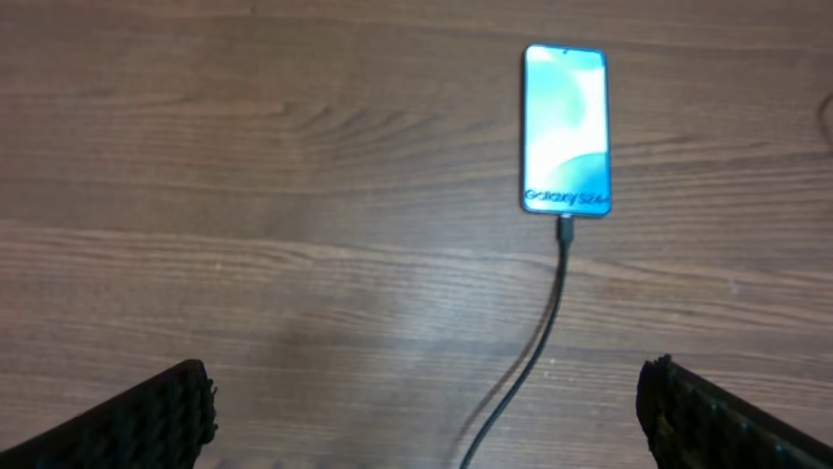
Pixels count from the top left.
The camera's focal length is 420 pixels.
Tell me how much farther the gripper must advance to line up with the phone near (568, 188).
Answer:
Approximately 26.7cm.
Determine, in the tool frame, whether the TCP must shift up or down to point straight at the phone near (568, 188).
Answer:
Go down.
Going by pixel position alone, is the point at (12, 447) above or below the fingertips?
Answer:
In the frame, the point at (12, 447) is below the fingertips.
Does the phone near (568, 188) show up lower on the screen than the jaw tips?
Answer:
No.
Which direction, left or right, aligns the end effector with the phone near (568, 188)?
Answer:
From what I can see, right.
